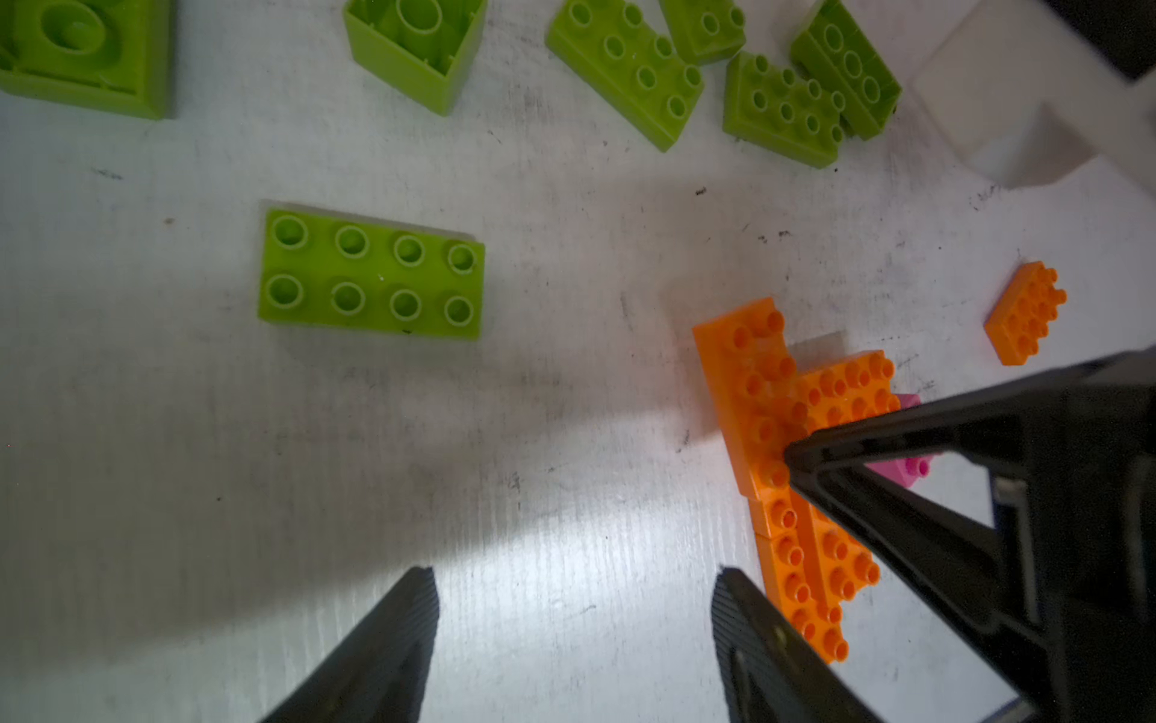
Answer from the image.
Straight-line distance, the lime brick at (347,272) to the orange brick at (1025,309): 36.8 cm.
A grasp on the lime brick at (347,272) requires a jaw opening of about 3.1 cm.
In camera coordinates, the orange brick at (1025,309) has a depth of 24.7 cm.
